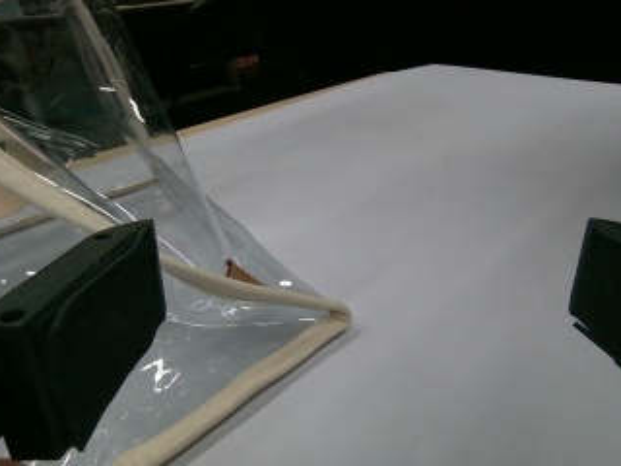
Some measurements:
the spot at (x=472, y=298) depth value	20.8 cm.
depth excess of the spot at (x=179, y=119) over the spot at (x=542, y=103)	75.9 cm.
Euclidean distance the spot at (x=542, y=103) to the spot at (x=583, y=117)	5.9 cm.
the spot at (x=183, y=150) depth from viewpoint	43.5 cm.
